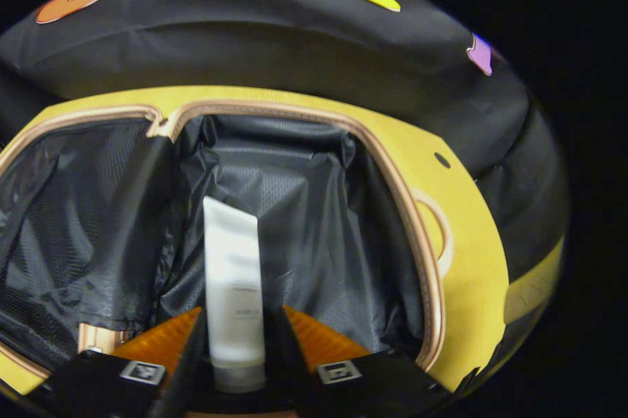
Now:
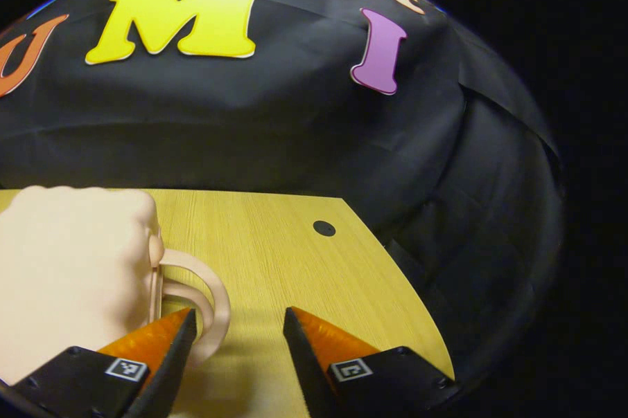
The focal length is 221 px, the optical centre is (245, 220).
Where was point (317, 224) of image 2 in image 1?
[436, 155]
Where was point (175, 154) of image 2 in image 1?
[327, 65]
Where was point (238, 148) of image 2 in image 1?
[383, 74]
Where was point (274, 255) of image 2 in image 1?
[418, 174]
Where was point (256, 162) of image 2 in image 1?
[392, 91]
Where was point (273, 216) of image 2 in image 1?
[404, 140]
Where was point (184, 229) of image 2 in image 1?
hidden
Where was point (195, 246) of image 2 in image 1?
hidden
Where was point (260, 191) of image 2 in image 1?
[386, 116]
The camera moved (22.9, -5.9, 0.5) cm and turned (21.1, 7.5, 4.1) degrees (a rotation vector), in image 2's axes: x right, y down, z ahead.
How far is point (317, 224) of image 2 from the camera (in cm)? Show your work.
In image 1: (436, 155)
Lens distortion: too large to triangulate
Estimated depth ≈ 45.9 cm
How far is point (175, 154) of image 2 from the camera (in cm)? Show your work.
In image 1: (327, 65)
Lens distortion: too large to triangulate
Estimated depth ≈ 41.2 cm
